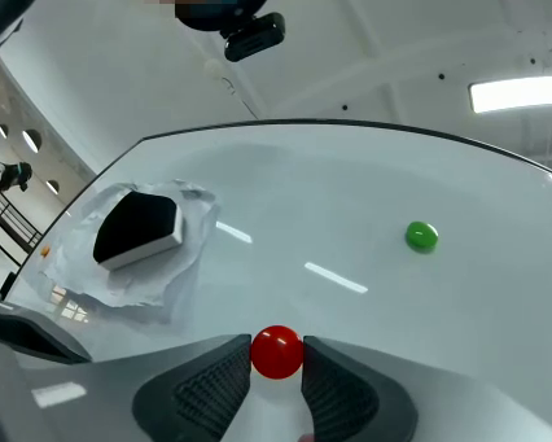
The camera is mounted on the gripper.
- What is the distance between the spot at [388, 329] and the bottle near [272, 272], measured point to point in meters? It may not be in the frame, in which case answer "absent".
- absent
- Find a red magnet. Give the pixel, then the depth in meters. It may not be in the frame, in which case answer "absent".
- [277, 353], 0.095 metres
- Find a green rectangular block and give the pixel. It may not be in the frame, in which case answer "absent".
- absent
